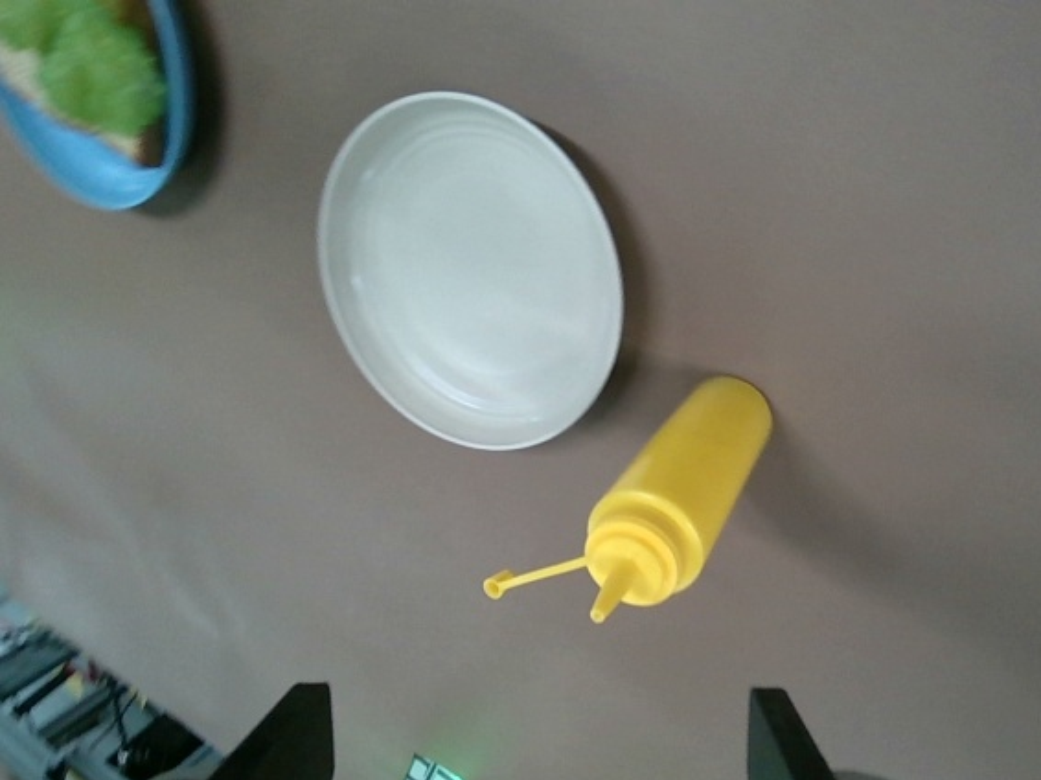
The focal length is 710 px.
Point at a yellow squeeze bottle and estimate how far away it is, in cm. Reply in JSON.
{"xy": [655, 525], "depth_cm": 26.7}
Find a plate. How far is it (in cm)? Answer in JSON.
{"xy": [471, 271], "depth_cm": 41.5}
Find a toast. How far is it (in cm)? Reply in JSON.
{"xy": [140, 148], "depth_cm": 46.9}
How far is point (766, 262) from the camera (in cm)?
34.6
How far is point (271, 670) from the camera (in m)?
0.71
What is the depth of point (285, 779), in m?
0.13
